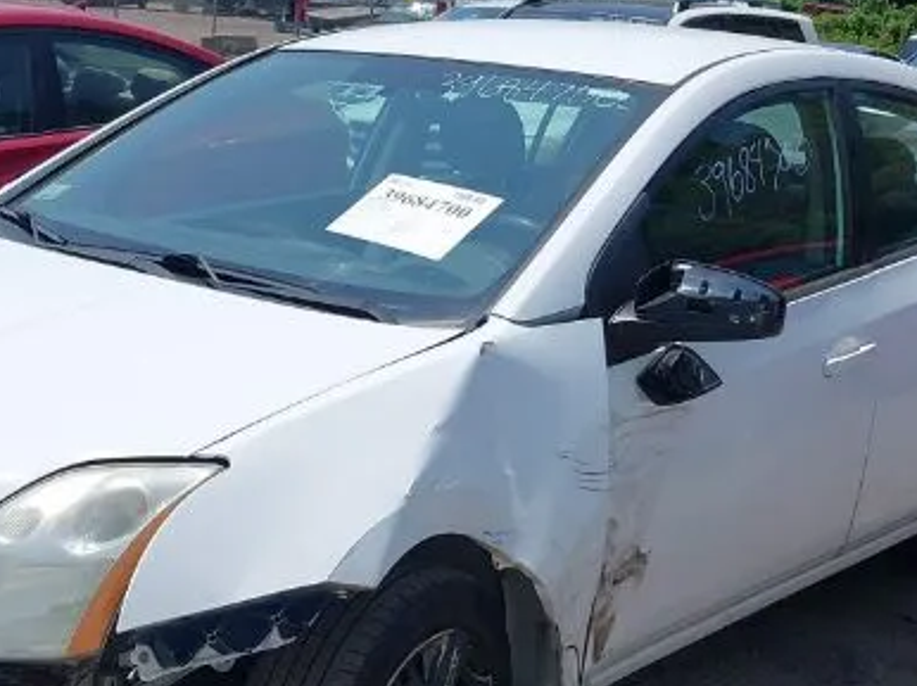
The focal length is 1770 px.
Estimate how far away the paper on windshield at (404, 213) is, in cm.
396.7
